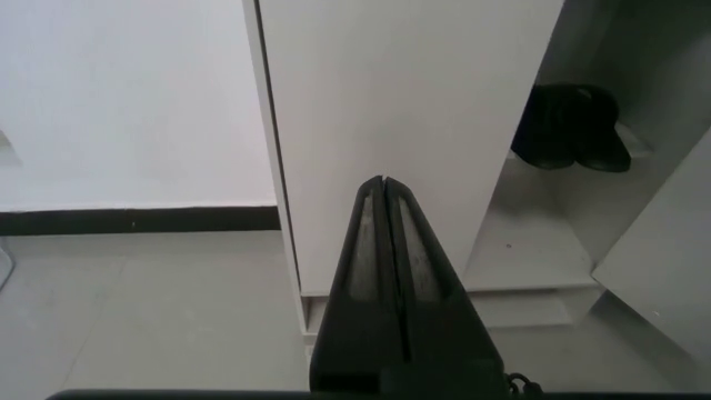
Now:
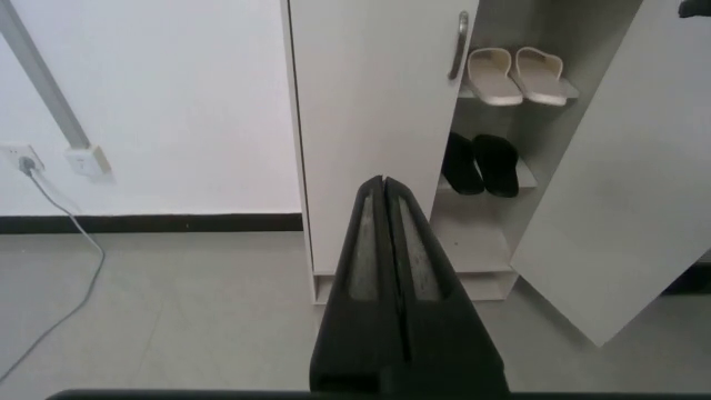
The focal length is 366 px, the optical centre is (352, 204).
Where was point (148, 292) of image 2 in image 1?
[65, 320]
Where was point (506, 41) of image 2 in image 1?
out of view
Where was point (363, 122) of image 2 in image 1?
[383, 6]
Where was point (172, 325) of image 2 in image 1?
[93, 370]
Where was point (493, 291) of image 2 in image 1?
[558, 313]
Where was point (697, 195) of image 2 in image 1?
out of view
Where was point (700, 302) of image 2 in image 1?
out of view
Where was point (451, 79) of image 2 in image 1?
out of view
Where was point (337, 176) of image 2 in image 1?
[331, 127]
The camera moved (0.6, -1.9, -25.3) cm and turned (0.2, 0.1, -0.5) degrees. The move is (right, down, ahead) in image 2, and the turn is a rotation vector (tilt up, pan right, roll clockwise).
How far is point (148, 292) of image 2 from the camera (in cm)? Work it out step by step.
In image 1: (65, 320)
Lens distortion: small
With the camera's turn undone = (65, 320) rotated by (-0.2, -0.1, 0.5) degrees = (63, 319)
Shift in x = 63 - 148 = -85 px
Pixels from centre = 63 - 352 = -289 px
Depth = (focal length * move right - pixels from centre * move ahead) / shift = (366 * 0.6 - (-289) * (-25.3)) / (-85) = (219.6 - 7311.7) / (-85) = -7092.1 / (-85) = 83.4 cm
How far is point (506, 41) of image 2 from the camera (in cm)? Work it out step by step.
In image 1: out of view, so can't triangulate
Depth: about 67.2 cm
